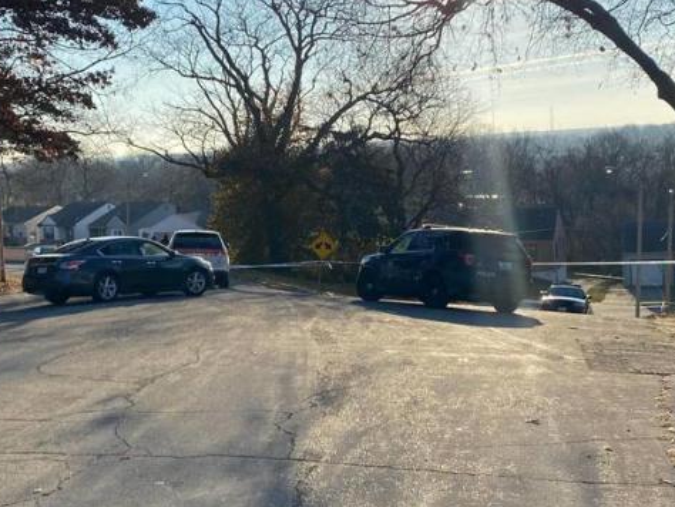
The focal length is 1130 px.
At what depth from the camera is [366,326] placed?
57.6 ft

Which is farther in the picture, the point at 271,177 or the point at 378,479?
the point at 271,177

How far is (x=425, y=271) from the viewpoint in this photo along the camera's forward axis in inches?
870

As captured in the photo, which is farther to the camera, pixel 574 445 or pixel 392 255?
pixel 392 255

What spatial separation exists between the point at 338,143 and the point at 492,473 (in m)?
40.8

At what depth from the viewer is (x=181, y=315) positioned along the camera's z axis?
62.0ft

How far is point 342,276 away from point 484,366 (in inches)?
1319

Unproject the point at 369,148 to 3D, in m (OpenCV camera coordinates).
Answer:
(1.38, -4.56, 49.19)

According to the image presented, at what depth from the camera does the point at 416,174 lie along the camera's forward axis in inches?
2064

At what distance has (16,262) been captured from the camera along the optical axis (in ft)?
228

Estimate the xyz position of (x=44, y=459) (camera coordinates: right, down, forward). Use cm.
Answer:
(-211, 148, 807)

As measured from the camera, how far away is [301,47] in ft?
159

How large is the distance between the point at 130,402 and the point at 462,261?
12128mm

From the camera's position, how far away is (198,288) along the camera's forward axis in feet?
80.2

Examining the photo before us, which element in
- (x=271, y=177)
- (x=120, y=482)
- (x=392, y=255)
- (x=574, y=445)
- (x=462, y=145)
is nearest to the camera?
(x=120, y=482)

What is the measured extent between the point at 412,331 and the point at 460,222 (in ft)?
163

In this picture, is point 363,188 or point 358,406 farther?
point 363,188

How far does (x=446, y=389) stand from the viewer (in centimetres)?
1126

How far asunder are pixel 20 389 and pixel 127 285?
11.8 meters

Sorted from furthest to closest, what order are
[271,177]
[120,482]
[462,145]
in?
1. [462,145]
2. [271,177]
3. [120,482]

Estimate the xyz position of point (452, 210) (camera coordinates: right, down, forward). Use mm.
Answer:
(5938, -2256, 58834)

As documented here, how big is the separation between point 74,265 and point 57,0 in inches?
378

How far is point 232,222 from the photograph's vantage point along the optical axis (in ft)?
164
